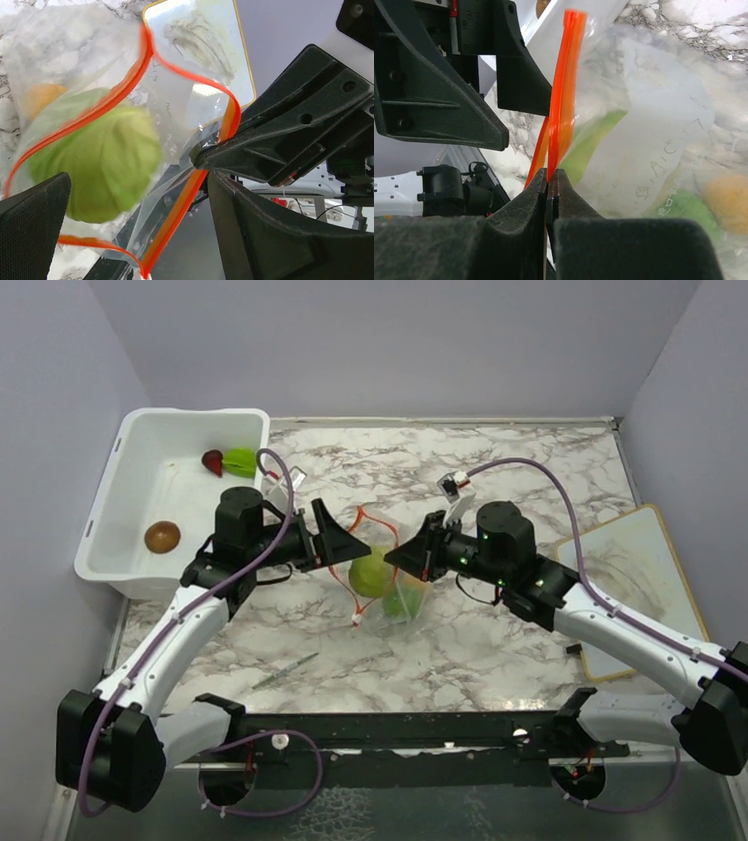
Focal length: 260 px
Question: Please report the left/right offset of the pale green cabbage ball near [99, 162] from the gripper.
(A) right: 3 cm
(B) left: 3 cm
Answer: (B)

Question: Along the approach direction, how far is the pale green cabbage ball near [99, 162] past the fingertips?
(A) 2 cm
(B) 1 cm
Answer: (A)

